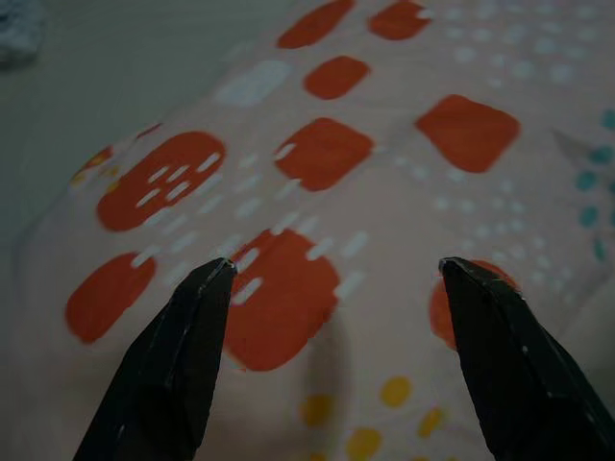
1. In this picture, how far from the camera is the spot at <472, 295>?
Approximately 3.7 inches
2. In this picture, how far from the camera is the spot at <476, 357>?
Approximately 3.5 inches
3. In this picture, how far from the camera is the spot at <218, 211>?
Approximately 9.2 inches
